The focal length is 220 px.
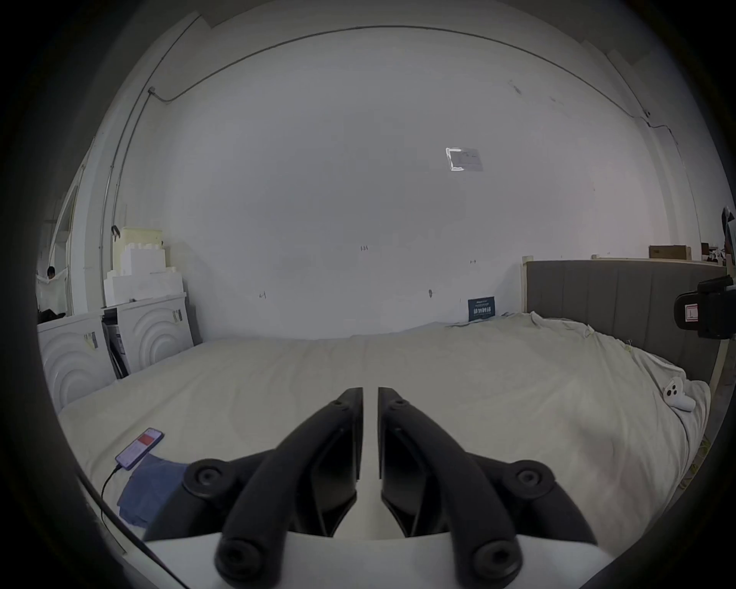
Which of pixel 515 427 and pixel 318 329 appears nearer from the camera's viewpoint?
pixel 515 427

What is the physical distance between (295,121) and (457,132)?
1.046m

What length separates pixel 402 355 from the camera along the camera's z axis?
78.9cm

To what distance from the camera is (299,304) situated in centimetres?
121.4

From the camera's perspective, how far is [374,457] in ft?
1.048

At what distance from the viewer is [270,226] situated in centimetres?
117.1

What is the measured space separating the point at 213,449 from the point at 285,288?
38.85 inches

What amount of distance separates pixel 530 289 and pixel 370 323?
0.935m

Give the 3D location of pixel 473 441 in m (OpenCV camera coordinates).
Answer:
(0.198, 0.275, 0.318)

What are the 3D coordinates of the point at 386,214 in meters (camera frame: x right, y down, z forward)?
(0.096, -0.441, 1.136)

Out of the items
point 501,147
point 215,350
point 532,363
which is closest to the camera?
point 532,363

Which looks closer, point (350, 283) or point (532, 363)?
point (532, 363)

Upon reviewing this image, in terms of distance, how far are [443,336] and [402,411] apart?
36.25 inches

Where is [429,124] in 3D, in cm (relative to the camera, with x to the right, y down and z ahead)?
(37.7, -107.0, 104.6)

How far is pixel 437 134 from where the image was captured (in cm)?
105.4

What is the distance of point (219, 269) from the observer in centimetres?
121.8

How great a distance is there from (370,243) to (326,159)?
0.584 m

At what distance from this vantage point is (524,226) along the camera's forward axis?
42.95 inches

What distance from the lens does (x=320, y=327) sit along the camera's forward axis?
1.221 meters

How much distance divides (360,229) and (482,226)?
70.5 cm

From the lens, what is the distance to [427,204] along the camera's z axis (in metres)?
1.117

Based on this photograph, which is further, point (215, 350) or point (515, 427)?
point (215, 350)

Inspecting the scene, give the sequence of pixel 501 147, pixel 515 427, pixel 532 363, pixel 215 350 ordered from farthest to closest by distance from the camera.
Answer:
pixel 501 147
pixel 215 350
pixel 532 363
pixel 515 427
